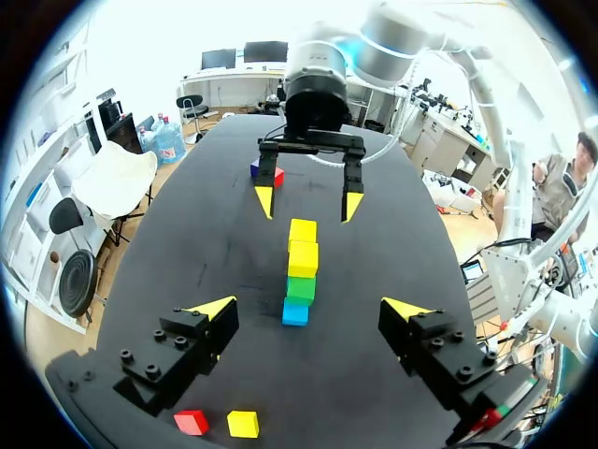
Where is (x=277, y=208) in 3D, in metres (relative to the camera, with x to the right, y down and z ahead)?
(-0.058, -0.039, 0.365)

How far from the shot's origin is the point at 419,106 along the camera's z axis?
1647mm

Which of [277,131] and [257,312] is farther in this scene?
[277,131]

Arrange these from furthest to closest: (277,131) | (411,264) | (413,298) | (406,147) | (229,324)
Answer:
(406,147) → (277,131) → (411,264) → (413,298) → (229,324)

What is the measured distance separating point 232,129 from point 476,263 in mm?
1403

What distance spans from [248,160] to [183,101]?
1.84 m

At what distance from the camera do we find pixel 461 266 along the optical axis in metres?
0.84

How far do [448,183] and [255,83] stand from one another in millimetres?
2986

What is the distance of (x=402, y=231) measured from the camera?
374 millimetres

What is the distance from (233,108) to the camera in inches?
104.04

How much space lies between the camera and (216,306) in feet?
0.29

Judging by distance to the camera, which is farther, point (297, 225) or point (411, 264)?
point (411, 264)

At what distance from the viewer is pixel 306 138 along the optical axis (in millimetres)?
227

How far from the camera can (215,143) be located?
1.608 ft

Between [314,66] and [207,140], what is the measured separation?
1.433 ft

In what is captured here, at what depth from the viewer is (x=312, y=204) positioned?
0.38 metres

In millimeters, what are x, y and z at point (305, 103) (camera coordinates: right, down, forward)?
(-3, -131, 176)

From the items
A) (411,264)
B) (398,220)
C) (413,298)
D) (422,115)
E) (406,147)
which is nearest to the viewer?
(413,298)

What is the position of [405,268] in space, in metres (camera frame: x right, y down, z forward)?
(0.176, 0.072, 0.319)

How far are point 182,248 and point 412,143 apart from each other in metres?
2.50

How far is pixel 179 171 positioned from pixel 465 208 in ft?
8.22

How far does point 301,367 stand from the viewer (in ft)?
0.68

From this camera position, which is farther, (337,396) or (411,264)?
(411,264)
